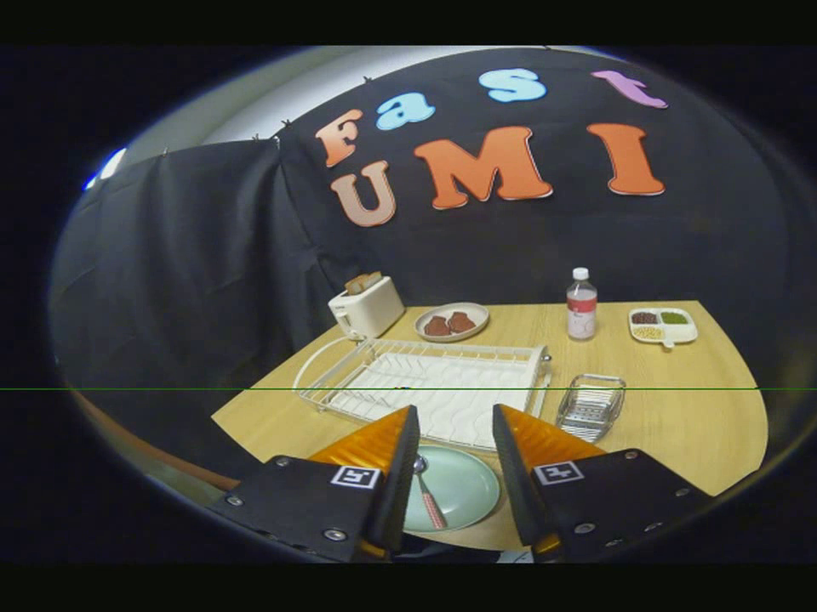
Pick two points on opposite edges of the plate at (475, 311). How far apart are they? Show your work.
Physical size ≈ 21.0 cm
Opposite edges: (416, 332), (488, 312)
Size in the image = sqrt((488 - 416)^2 + (332 - 312)^2) = 75 px
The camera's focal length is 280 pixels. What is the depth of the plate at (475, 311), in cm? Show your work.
Distance = focal length * physical size / size in the image = 280 * 21.0 / 75 = 78.4 cm
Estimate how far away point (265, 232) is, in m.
0.974
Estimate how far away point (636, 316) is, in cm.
54.2
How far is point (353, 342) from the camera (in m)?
0.832
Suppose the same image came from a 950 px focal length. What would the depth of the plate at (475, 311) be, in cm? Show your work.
Distance = focal length * physical size / size in the image = 950 * 21.0 / 75 = 266.0 cm
